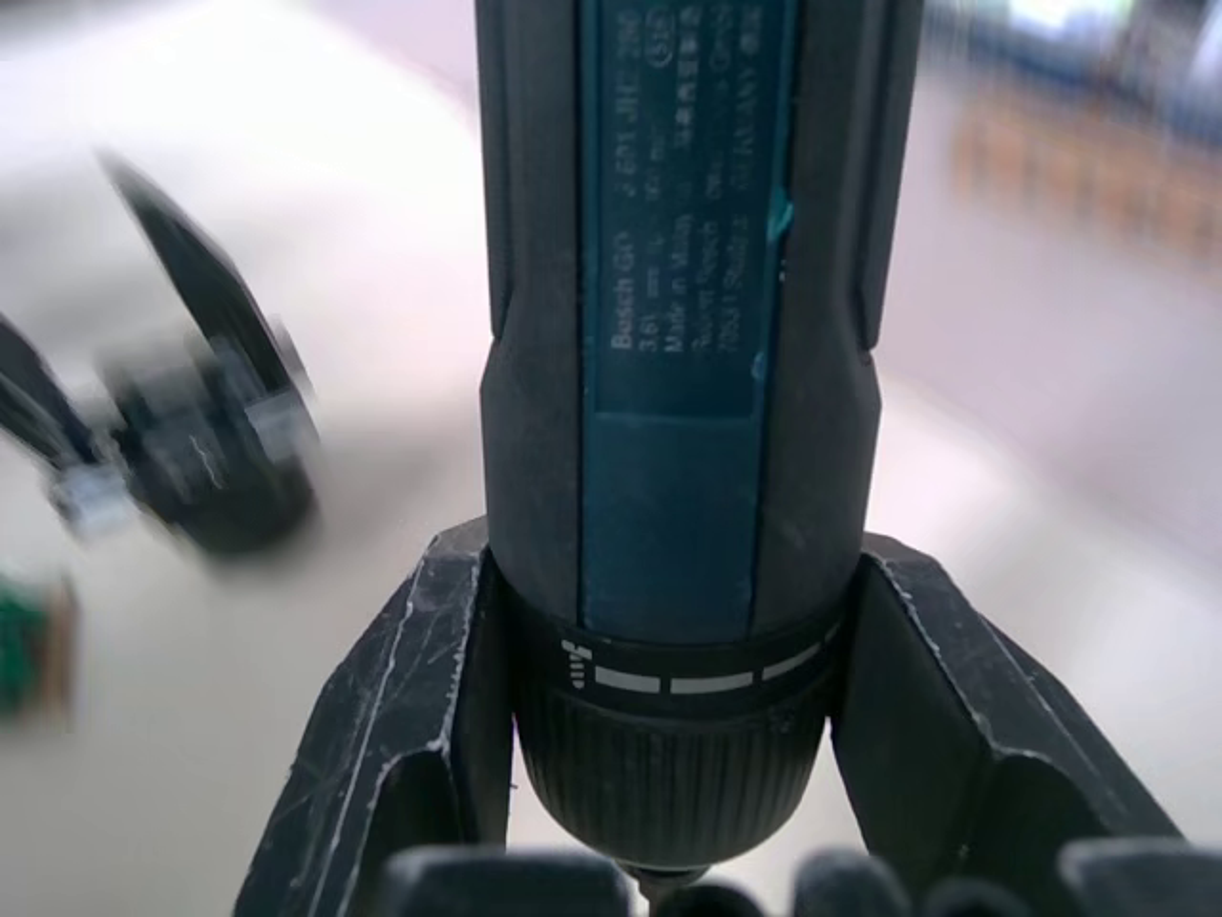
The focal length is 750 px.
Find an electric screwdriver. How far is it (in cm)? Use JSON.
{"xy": [694, 157], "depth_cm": 5.6}
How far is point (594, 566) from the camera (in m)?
0.07
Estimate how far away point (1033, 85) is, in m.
0.35
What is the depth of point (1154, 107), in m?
0.33
